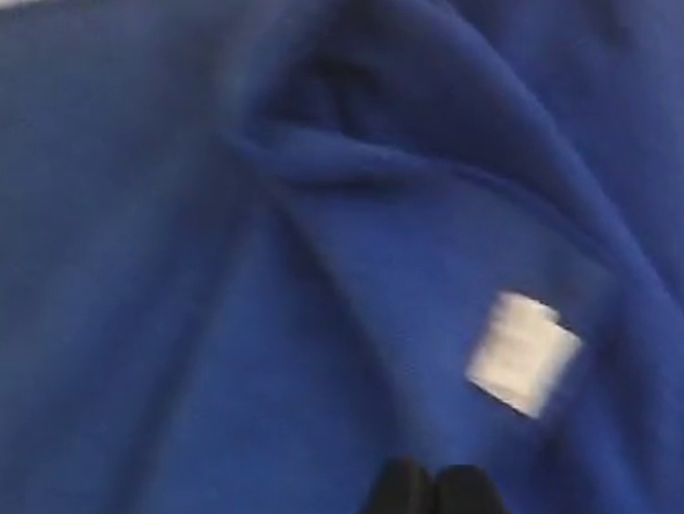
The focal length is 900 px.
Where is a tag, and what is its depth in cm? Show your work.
Pixel: (523, 355)
Edges: (495, 395), (547, 307)
Size in the image = sqrt((547 - 495)**2 + (395 - 307)**2) = 102 px
Physical size ~ 2.8 cm
Distance = focal length * physical size / size in the image = 900 * 2.8 / 102 = 24.7 cm
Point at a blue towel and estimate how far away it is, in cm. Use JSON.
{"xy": [189, 231], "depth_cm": 25.7}
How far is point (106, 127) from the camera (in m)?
0.266
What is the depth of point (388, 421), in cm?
24.0
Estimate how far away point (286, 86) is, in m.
0.259
